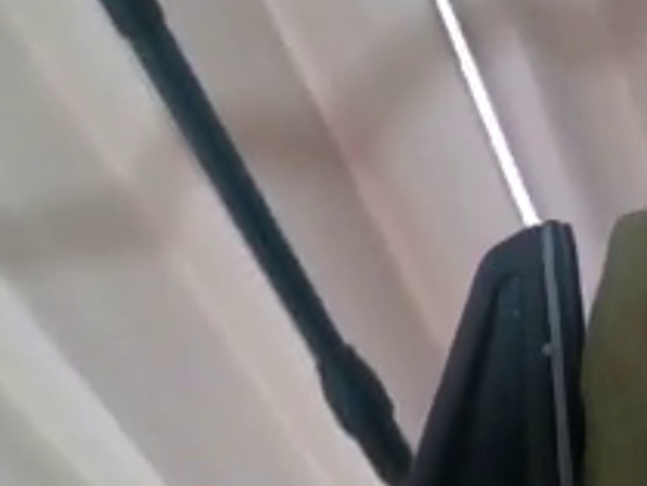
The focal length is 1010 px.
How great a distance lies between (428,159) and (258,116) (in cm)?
13.4

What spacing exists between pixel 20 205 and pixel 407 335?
326 mm

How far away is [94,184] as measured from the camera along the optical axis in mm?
831

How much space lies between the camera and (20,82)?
0.790 m

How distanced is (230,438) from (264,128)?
0.325 metres

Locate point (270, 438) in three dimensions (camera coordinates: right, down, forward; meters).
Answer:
(-0.050, 0.183, 0.958)

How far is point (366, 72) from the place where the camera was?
0.767 metres

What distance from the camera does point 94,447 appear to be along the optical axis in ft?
3.239

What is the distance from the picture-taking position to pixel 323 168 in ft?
2.645

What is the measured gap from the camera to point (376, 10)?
746 mm

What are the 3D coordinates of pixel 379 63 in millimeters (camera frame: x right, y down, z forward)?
(41, -133, 764)

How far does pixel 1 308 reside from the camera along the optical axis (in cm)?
90.9

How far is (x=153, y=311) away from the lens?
895 millimetres

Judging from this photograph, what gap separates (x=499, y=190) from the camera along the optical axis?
2.682 ft

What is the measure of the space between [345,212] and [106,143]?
7.29 inches

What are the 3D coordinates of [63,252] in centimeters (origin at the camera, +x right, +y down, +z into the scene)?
(-20.9, 0.9, 87.4)

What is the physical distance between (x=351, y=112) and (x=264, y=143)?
7.1 centimetres
